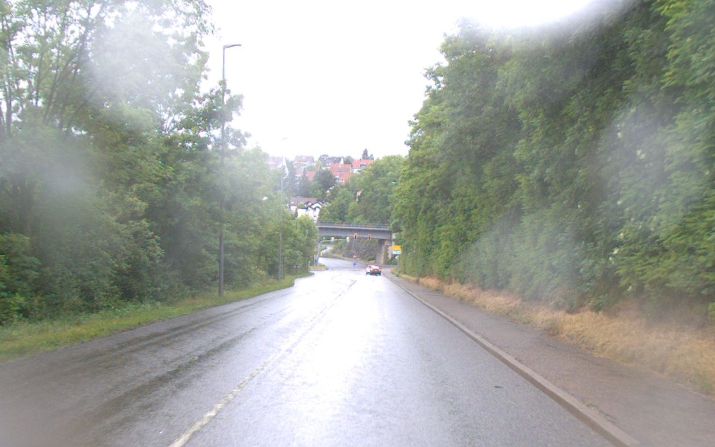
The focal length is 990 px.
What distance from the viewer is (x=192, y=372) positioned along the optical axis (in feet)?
46.4

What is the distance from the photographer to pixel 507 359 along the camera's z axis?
15.7m

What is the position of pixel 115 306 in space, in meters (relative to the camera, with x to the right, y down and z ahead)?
(-7.08, 2.34, 29.11)

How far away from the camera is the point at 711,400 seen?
11.6 m

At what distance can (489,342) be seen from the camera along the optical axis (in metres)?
18.6

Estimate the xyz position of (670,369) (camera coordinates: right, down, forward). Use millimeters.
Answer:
(4771, 2121, 14782)

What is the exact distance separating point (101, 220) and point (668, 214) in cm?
1714

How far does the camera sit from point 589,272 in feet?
71.1

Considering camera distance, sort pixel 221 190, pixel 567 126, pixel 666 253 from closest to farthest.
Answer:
pixel 666 253
pixel 567 126
pixel 221 190

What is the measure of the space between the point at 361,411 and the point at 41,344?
8.81m

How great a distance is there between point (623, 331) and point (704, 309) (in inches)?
163

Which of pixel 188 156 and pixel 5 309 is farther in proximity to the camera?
pixel 188 156

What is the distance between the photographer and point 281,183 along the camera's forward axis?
68.5 meters

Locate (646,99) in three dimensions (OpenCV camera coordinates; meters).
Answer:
(5.33, -2.18, 18.07)

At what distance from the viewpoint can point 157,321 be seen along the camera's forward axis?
2576cm

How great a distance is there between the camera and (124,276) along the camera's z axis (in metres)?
32.5

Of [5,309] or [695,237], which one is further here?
[5,309]

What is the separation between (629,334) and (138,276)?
19.1 m

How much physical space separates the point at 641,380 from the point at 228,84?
2794cm

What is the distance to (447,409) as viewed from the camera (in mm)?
10699

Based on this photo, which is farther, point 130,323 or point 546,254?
point 546,254

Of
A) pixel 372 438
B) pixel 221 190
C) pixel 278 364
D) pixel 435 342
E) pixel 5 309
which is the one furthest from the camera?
pixel 221 190

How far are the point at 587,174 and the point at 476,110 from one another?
14312 millimetres
